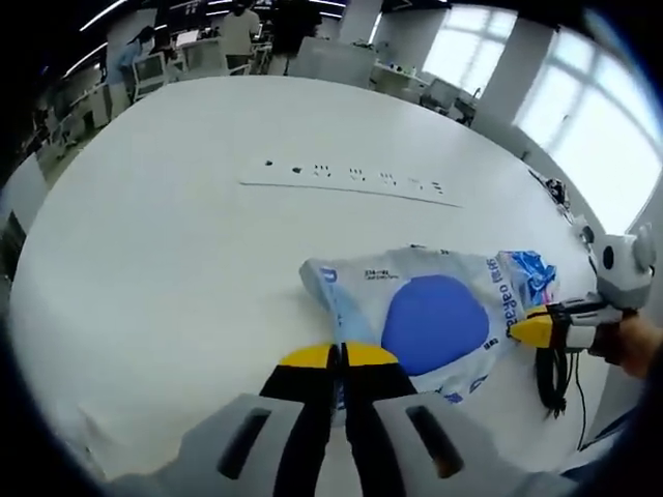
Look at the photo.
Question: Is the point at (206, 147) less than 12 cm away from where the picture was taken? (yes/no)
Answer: No.

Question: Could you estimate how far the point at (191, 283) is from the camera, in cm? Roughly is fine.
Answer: 13 cm.

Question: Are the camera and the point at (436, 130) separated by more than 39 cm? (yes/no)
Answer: Yes.

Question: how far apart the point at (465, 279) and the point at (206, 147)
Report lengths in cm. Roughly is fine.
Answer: 33 cm.

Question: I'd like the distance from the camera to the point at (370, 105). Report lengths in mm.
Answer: 480 mm.

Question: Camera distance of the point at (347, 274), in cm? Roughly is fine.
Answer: 13 cm.

